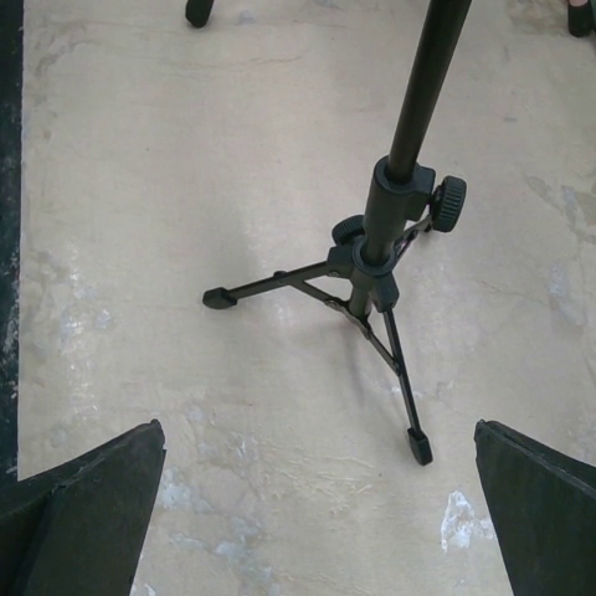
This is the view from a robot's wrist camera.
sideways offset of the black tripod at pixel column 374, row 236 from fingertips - right by 25 mm
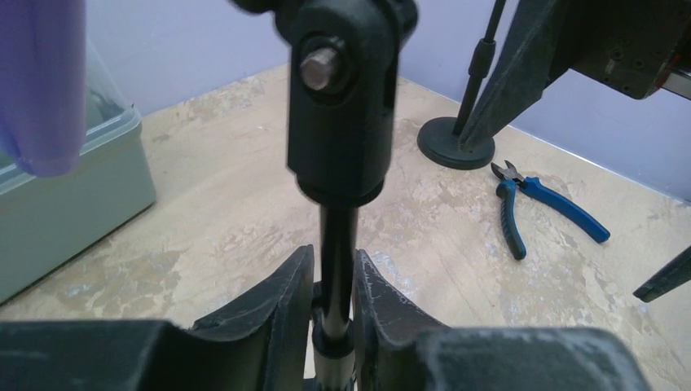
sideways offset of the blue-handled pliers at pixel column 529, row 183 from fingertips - right by 231 mm
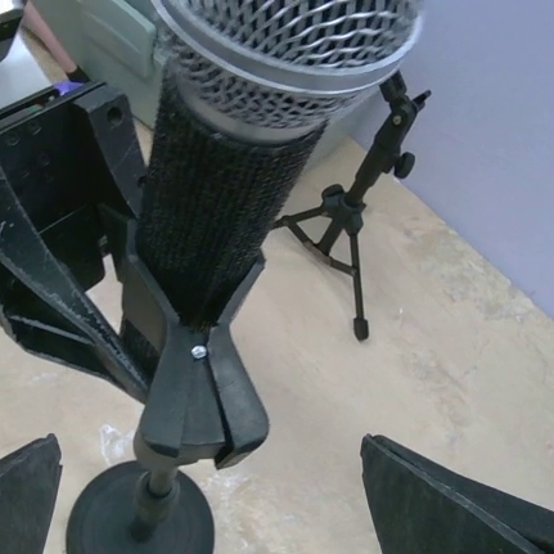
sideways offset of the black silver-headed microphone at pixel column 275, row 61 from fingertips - right by 12 mm
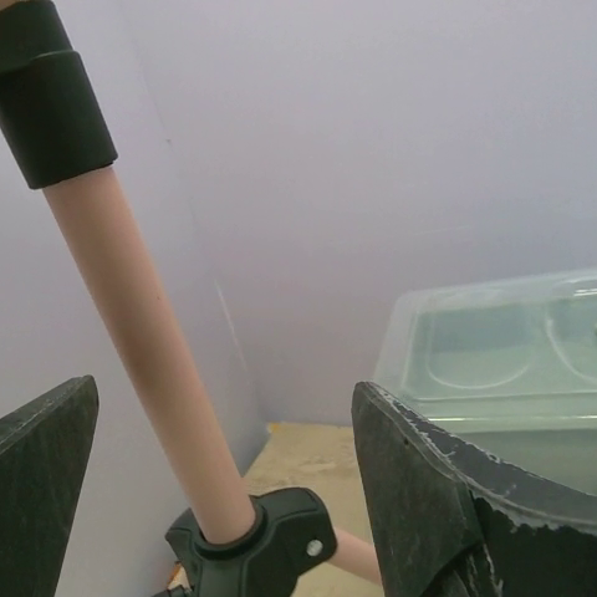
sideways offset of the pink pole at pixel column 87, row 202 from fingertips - left by 34 mm
